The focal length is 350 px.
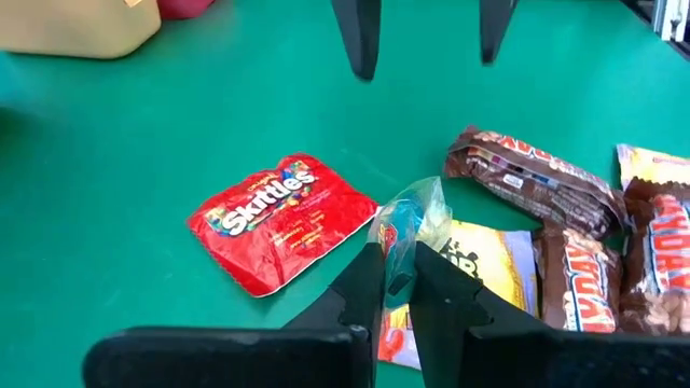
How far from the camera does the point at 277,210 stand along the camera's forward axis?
18.8 cm

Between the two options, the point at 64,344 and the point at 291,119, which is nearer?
the point at 64,344

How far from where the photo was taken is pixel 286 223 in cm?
18.3

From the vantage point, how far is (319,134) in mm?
243

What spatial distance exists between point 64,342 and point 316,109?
0.650 feet

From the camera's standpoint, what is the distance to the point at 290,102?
26.8 cm

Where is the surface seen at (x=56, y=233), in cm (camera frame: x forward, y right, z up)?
(18.6, -15.7, -1.9)

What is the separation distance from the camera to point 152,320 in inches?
6.07

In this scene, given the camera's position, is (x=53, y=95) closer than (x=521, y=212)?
No

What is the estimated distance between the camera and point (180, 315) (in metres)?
0.156

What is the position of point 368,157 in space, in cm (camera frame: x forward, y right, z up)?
(22.6, 1.3, 2.6)

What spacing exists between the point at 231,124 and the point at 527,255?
0.206m

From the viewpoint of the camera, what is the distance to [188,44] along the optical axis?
13.23 inches

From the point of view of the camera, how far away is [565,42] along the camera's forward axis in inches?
13.38

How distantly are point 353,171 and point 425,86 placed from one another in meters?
0.116

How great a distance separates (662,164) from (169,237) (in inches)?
11.41

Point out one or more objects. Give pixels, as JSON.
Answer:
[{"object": "clear wrapper", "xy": [394, 250]}]
